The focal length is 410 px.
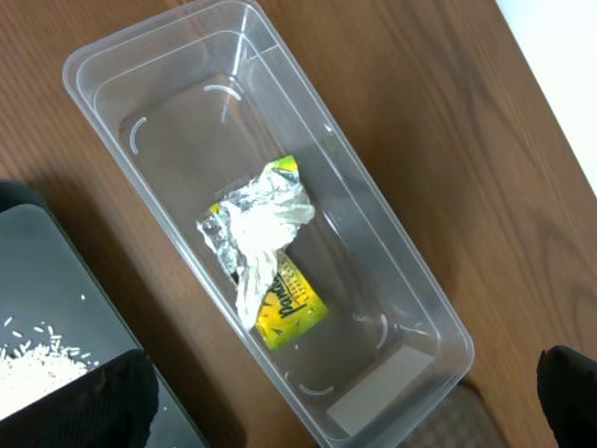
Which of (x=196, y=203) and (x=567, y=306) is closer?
(x=196, y=203)

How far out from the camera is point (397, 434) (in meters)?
0.277

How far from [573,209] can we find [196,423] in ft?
1.528

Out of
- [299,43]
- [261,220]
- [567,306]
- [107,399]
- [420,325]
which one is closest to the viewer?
[107,399]

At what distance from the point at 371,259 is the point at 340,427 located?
0.136 m

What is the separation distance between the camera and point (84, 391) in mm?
79

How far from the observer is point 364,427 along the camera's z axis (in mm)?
293

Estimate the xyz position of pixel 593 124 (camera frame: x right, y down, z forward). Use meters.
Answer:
(0.334, -0.113, 0.431)

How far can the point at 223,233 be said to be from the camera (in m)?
0.325

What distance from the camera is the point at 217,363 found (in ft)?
1.129

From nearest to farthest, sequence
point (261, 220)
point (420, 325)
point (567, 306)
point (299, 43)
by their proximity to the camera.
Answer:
1. point (261, 220)
2. point (420, 325)
3. point (299, 43)
4. point (567, 306)

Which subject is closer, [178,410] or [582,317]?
[178,410]

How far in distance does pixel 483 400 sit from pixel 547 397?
37.6cm

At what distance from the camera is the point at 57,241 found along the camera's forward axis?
0.324 meters

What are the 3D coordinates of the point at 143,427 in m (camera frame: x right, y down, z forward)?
(-0.035, 0.046, 0.097)

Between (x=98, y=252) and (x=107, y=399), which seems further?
(x=98, y=252)

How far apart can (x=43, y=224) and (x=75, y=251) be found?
0.111ft

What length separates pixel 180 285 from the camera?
344mm

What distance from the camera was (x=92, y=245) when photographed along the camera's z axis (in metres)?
0.332

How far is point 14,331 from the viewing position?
1.023 feet

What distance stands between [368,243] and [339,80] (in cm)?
16.9

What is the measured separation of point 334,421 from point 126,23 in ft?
1.206

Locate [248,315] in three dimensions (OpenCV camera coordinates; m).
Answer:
(-0.035, 0.067, 0.309)
